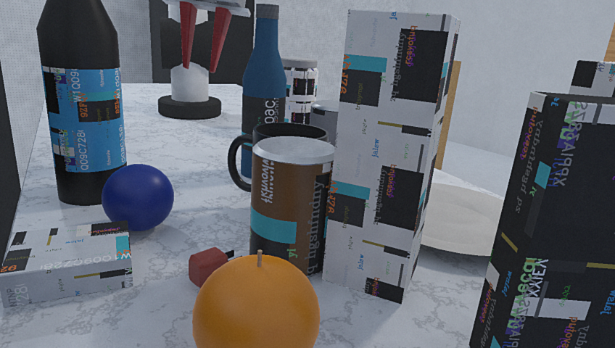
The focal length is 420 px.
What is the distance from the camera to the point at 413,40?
0.913 feet

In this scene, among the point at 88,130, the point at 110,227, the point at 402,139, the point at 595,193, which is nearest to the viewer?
the point at 595,193

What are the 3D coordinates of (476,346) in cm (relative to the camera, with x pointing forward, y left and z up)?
(28.4, -11.5, -11.8)

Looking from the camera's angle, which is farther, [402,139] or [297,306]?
[402,139]

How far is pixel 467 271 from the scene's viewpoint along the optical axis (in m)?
0.393

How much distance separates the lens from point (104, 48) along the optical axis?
43.1cm

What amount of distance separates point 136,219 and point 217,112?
0.594 meters

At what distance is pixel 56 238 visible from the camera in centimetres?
34.3

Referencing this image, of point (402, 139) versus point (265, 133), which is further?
point (265, 133)

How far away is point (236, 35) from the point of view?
6.829 ft

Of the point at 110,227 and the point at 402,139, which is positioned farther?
the point at 110,227

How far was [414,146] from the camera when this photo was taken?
0.297 m

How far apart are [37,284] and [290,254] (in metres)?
0.187

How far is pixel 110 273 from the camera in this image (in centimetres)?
32.2

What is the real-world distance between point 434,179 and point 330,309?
15.10 inches

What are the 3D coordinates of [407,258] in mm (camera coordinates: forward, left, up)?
(323, -78, -66)

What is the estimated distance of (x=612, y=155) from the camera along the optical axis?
21.0cm

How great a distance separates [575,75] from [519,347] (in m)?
0.224

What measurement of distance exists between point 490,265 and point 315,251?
0.138 meters

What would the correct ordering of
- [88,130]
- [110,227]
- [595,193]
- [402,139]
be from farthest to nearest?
[88,130] > [110,227] > [402,139] > [595,193]

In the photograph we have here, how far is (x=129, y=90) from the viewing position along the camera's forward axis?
122.0cm

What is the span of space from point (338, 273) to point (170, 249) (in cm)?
16.0

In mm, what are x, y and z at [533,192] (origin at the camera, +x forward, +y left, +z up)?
(228, -124, -10)
